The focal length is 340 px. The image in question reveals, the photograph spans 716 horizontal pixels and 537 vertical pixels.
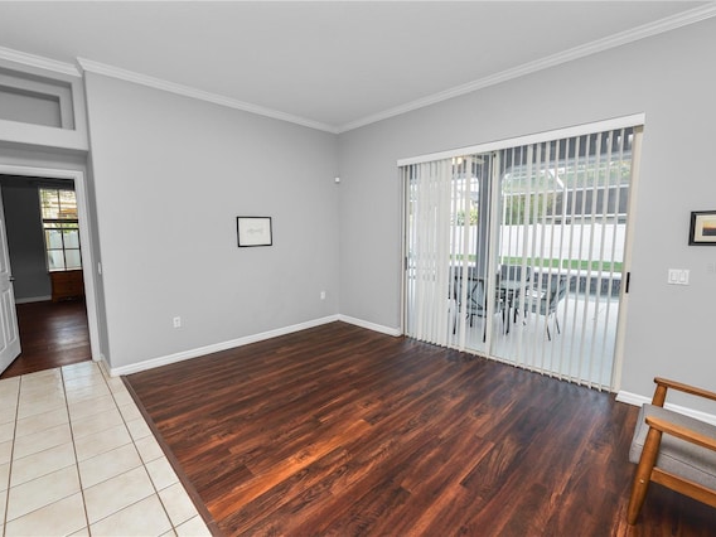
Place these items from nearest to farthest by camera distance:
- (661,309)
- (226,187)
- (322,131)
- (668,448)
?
(668,448)
(661,309)
(226,187)
(322,131)

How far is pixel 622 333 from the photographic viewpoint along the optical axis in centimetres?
303

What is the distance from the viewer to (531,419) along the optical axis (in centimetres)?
275

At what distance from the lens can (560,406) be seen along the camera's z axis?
9.60 ft

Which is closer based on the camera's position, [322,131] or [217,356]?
[217,356]

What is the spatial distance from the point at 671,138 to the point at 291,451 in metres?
3.72

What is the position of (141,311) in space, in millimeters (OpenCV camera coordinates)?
(-2360, 473, 3585)

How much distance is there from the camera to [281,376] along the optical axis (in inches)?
138

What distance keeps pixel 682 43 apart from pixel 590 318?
2.26 m

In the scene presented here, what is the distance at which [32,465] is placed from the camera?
2161mm

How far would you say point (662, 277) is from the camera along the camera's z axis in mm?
2795

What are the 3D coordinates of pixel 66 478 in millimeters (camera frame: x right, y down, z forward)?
(-1836, 1318, 2055)

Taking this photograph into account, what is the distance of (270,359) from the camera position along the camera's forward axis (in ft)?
12.9

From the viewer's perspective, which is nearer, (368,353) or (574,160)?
(574,160)

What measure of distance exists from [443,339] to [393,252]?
1344mm

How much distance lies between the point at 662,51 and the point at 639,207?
120 cm

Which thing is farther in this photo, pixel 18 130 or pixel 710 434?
pixel 18 130

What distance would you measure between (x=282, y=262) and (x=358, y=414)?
2.63 m

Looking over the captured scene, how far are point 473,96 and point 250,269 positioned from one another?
340cm

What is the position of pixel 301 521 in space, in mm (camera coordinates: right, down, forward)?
(-301, 1343, 1773)

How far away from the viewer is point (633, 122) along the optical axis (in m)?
2.82

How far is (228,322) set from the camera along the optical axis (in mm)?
4302

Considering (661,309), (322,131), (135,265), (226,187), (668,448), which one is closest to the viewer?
(668,448)
